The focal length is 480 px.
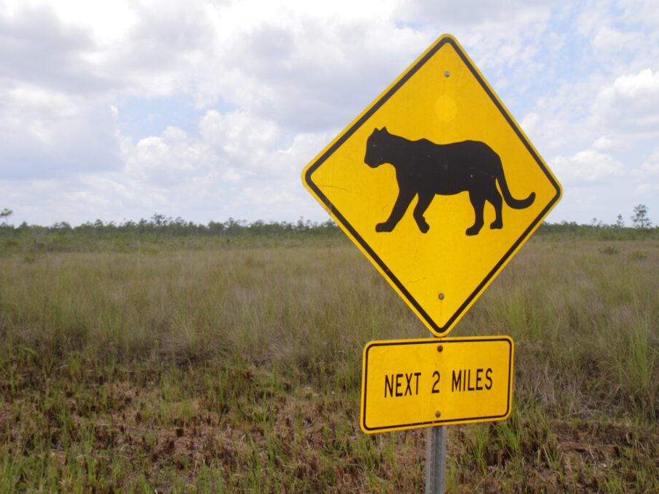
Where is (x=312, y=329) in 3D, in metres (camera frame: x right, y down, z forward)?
(-0.20, 0.97, 5.61)

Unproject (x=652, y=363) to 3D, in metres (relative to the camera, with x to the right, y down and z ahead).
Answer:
(2.65, 0.96, 3.99)

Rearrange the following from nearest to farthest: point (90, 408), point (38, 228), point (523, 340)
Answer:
1. point (90, 408)
2. point (523, 340)
3. point (38, 228)

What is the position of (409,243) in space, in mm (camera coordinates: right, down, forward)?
(333, -14, 1990)

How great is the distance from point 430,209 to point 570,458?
2259 millimetres

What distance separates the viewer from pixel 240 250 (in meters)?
19.0

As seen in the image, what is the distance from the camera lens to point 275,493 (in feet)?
9.57

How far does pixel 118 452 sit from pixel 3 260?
13.7 m

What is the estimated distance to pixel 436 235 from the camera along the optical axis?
79.9 inches

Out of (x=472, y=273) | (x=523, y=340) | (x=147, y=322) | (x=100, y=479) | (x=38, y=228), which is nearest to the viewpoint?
(x=472, y=273)

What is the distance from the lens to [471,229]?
208 centimetres

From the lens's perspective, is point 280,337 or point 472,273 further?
point 280,337

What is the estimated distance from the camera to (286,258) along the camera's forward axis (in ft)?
45.3

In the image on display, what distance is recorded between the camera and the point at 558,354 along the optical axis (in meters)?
4.54

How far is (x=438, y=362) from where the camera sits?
196 cm

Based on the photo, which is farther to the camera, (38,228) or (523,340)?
(38,228)

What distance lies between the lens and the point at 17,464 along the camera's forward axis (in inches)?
125

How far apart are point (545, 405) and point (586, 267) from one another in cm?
746

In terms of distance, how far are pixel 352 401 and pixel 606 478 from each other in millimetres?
1861

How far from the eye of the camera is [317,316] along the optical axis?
6076 mm

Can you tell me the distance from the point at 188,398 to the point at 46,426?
1119 millimetres

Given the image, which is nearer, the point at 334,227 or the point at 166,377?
the point at 166,377

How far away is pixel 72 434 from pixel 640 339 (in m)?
4.89
